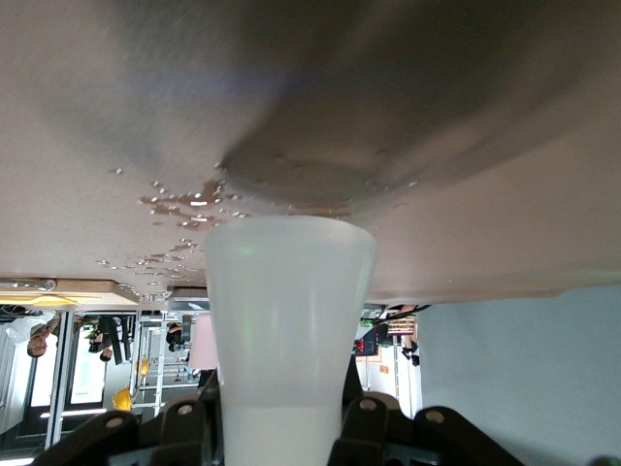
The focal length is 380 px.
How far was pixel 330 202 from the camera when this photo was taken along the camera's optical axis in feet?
0.562

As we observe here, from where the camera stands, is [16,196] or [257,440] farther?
[16,196]

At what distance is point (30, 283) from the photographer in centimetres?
44.3

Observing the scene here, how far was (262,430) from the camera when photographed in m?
0.112

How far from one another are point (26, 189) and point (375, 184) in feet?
0.465

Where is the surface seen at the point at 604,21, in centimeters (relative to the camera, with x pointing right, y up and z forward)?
(5.3, 3.9, 6.8)

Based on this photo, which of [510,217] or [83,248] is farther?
[83,248]

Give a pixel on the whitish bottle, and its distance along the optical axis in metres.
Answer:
(289,320), 0.112 metres

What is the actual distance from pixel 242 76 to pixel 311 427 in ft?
0.324

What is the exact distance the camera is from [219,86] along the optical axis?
0.086 meters

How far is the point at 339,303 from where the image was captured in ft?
0.385

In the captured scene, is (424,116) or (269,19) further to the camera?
(424,116)

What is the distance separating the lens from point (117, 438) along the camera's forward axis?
0.102 m

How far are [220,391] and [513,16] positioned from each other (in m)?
0.130

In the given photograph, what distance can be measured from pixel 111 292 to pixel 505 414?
171.8 centimetres

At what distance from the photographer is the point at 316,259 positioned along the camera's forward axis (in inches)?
4.48

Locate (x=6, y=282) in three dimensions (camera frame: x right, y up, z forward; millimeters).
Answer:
(-358, -55, 434)

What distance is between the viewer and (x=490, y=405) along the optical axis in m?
1.686
